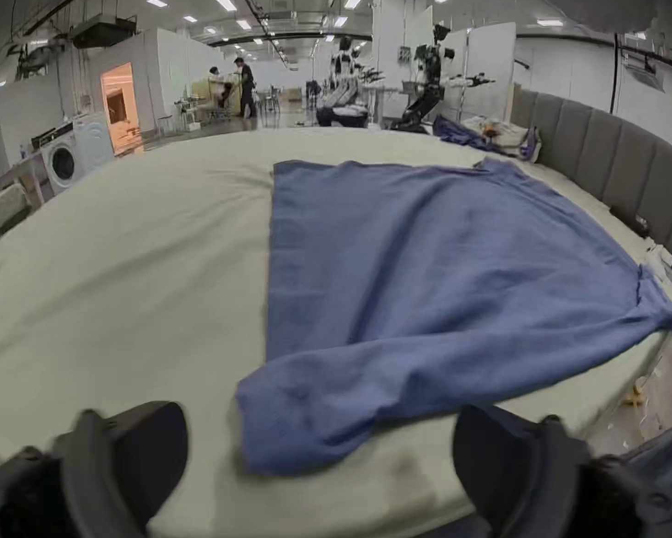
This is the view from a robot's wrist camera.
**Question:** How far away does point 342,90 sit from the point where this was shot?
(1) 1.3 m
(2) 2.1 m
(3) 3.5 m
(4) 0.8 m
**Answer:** (3)

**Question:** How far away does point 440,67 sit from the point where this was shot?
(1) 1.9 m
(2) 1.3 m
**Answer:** (1)

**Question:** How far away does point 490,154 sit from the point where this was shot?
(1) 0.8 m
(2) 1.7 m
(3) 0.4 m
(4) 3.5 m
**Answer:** (1)

